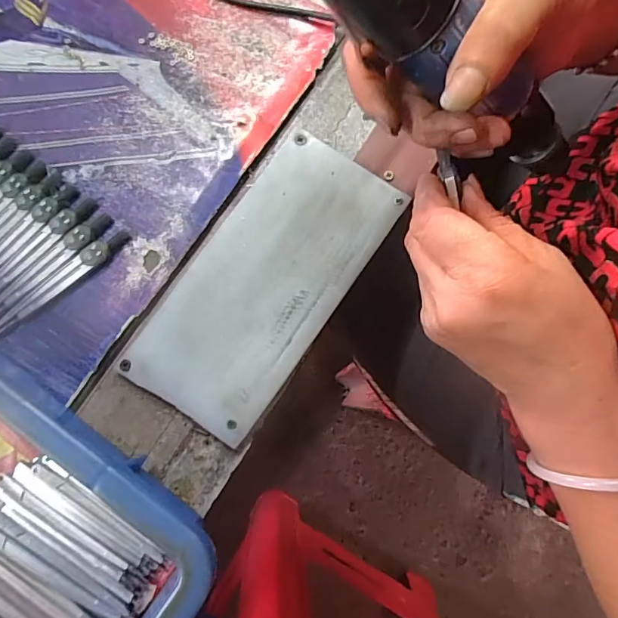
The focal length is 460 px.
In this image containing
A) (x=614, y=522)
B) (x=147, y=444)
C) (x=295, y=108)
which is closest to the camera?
(x=614, y=522)

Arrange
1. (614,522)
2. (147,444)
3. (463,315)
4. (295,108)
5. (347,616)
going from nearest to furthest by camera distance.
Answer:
(463,315), (614,522), (147,444), (295,108), (347,616)

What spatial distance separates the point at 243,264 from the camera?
297mm

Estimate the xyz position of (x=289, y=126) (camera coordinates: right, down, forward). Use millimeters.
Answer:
(-14, -131, 321)

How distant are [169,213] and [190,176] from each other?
0.03 metres

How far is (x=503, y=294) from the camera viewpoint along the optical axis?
0.20 meters

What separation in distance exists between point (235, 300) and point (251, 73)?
0.556 ft

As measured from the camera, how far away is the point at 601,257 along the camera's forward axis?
0.23m

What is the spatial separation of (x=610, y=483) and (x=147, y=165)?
1.068ft

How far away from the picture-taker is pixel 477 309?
200mm

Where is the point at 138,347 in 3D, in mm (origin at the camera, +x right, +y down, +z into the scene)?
(-109, 24, 288)

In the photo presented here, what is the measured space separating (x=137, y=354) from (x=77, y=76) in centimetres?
21.4

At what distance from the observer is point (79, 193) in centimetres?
30.8

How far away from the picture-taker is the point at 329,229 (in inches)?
11.91

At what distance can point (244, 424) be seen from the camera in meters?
0.28

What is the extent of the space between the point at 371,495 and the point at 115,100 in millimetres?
805

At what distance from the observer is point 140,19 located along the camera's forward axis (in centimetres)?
33.0

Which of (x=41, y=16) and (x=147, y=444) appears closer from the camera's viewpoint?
(x=147, y=444)

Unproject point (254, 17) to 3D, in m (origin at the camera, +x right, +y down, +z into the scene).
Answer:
(-0.041, -0.218, 0.331)

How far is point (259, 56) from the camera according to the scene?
1.078 ft

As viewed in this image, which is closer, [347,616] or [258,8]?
[258,8]

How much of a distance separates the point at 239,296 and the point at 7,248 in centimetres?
16.1

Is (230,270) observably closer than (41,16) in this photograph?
Yes
